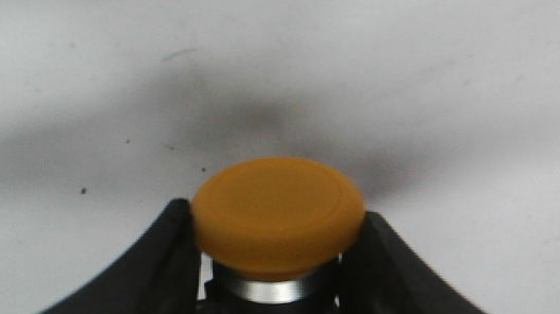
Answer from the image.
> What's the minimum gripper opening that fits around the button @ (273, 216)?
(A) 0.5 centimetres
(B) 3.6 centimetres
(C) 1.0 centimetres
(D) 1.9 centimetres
B
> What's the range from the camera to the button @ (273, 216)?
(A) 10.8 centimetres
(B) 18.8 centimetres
A
